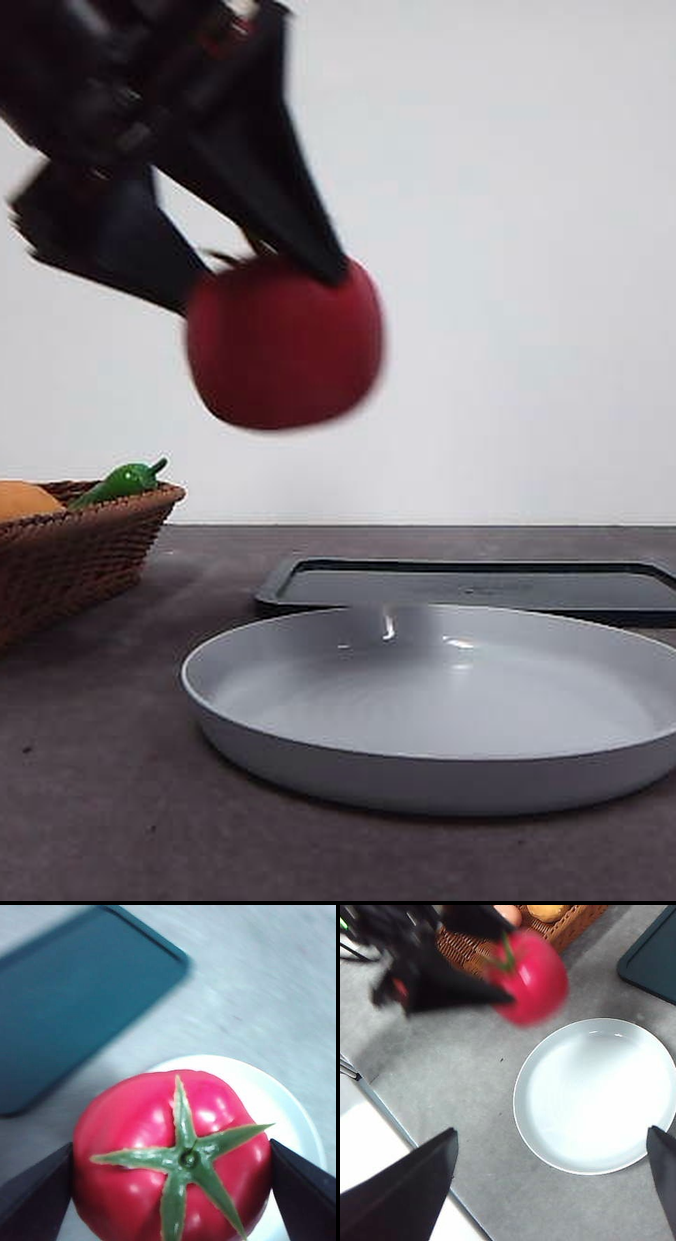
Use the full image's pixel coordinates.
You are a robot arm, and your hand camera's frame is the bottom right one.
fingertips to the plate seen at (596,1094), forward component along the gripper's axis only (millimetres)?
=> The plate seen at (596,1094) is 247 millimetres ahead.
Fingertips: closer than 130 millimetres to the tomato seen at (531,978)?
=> No.
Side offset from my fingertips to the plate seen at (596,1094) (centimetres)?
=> I'd say 5.0 centimetres to the right.
